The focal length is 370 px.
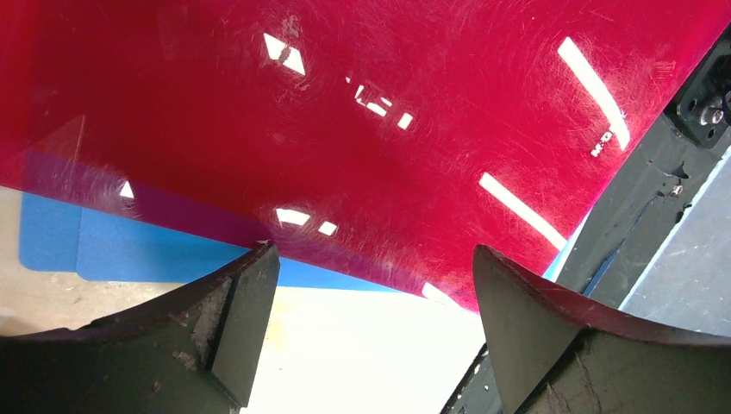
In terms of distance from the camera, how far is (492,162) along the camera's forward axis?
0.170 m

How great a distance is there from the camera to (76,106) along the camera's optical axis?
0.107m

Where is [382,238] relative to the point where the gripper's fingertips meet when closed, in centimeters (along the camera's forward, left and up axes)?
(1.9, -0.5, 0.5)

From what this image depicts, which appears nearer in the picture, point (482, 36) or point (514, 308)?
point (514, 308)

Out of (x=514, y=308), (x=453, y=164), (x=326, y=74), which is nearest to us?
(x=514, y=308)

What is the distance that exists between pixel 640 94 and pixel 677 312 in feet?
0.949

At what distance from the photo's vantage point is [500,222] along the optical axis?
0.188 m

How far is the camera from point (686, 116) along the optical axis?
22.9cm

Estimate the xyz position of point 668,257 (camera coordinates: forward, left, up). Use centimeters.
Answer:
(30.7, -24.7, -4.2)

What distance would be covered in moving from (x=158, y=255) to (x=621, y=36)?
0.703 ft

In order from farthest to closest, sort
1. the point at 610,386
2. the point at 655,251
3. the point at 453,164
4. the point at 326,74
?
the point at 655,251
the point at 453,164
the point at 326,74
the point at 610,386

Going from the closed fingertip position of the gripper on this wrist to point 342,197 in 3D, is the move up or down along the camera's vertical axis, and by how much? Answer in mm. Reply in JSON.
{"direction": "up", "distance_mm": 23}

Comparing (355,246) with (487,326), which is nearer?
(487,326)

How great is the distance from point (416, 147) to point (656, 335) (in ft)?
0.347

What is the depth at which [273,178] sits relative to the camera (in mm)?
138

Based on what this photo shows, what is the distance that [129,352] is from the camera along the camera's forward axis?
0.060m

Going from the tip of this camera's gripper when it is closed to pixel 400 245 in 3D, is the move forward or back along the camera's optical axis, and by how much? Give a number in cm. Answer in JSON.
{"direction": "forward", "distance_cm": 2.5}

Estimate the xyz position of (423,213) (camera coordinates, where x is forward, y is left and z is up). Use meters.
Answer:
(0.169, -0.024, -0.003)

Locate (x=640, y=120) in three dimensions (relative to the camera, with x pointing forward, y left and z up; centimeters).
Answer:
(19.4, -14.1, 4.6)

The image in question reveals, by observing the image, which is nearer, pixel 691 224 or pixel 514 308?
pixel 514 308

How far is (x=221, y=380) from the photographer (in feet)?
0.312

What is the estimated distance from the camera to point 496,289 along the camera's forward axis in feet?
0.389

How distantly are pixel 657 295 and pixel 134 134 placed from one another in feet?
1.315

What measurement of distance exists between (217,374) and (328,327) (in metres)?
0.092

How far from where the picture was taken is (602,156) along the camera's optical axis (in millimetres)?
195

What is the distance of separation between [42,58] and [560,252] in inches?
9.48

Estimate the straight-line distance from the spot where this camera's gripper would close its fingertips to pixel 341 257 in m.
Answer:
0.021
